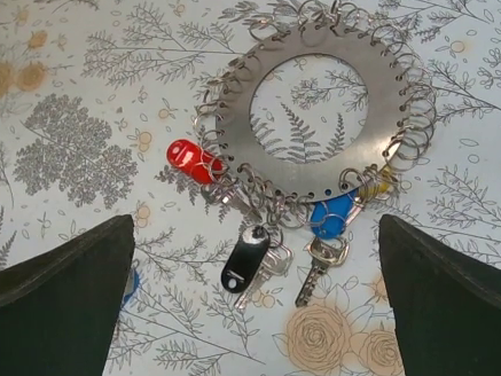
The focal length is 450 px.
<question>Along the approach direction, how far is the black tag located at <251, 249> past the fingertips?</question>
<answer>0.073 m</answer>
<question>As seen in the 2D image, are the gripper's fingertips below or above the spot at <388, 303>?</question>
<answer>Above</answer>
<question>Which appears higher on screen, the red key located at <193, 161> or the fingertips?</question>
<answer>The red key located at <193, 161></answer>
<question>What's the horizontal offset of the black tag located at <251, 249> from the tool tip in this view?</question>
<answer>0.004 m to the left</answer>
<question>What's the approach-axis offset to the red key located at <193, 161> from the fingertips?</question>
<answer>0.137 m</answer>
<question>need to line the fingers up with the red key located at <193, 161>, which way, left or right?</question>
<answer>Left</answer>
